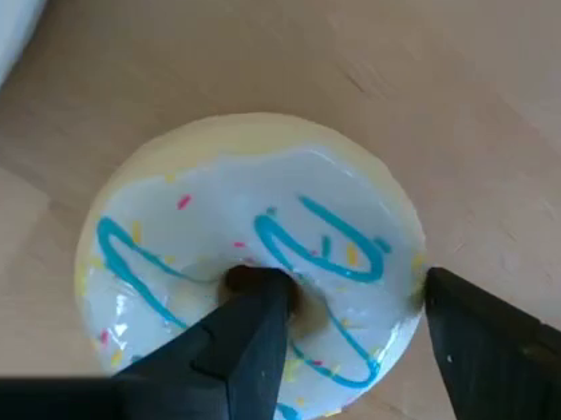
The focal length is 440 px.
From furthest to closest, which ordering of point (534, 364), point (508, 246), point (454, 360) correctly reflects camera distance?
1. point (508, 246)
2. point (454, 360)
3. point (534, 364)

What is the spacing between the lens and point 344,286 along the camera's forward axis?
0.098 meters

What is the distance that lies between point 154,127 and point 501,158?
89 mm

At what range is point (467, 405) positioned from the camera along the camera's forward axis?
0.269ft

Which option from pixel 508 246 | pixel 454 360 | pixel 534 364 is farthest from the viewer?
pixel 508 246

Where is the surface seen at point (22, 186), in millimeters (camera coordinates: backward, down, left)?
(-117, -6, 65)

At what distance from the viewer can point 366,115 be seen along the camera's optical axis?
0.106m

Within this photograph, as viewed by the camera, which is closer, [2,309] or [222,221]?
[222,221]

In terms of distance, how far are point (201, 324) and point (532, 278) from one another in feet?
0.336

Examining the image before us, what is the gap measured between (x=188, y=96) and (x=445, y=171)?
6.8 centimetres

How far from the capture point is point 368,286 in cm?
9.8

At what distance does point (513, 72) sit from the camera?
101 mm

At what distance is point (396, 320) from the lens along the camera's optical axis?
0.100 metres

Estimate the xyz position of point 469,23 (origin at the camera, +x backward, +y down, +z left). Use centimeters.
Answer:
(-9.7, -4.4, -4.4)

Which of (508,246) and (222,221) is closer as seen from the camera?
(222,221)

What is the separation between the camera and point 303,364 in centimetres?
10.5

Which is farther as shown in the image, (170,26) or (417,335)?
(417,335)

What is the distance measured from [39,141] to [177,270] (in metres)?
0.049

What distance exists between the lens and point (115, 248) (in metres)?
0.098

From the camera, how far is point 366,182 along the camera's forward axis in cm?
9.1

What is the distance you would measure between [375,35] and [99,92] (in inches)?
2.60

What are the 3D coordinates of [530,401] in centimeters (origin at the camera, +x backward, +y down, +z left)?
(-6.1, 2.9, -3.8)

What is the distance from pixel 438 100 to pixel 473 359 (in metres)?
0.061
